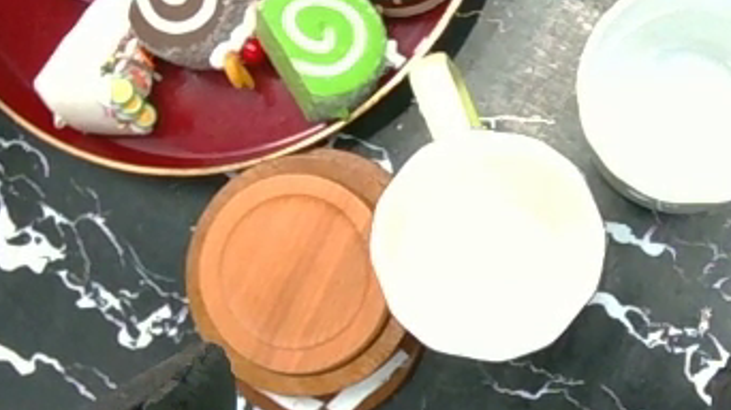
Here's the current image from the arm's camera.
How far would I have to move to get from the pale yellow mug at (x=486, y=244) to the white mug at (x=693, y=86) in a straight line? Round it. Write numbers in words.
ten centimetres

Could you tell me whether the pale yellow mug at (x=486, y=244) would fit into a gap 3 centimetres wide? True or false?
false

